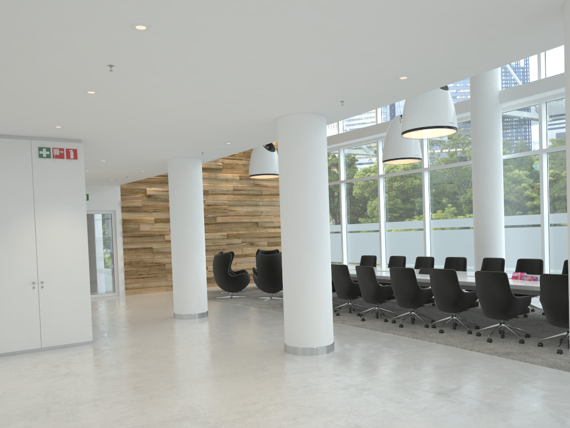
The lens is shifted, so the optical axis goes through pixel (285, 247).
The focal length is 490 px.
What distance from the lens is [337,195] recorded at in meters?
16.1

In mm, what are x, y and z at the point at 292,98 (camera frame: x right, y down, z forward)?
(85, -1691, 5577)

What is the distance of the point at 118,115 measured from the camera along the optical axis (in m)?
6.07

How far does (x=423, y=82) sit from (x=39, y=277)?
5787mm

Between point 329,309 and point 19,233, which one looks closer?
point 329,309

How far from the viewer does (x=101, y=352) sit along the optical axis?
22.8 ft

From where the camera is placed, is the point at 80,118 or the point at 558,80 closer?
the point at 80,118

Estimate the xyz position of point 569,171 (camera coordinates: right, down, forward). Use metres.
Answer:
(1.97, -0.53, 3.41)

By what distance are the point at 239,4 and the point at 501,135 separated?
30.9 feet

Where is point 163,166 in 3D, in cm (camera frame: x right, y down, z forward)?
(-259, -174, 1052)

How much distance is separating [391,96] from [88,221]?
10.3 meters

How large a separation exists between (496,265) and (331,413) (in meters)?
6.32

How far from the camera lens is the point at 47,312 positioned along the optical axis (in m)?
7.19

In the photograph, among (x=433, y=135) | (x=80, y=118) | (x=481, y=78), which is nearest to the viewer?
(x=80, y=118)

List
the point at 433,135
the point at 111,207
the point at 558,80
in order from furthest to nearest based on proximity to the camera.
1. the point at 111,207
2. the point at 558,80
3. the point at 433,135

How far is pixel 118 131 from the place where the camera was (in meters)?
6.94

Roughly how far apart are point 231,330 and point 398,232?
7547mm

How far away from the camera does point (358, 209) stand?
15456 millimetres

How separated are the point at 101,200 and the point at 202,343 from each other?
25.5ft

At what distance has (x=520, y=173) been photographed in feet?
37.0

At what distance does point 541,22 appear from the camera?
3719mm

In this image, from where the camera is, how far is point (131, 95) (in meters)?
5.22

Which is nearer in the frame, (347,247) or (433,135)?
(433,135)
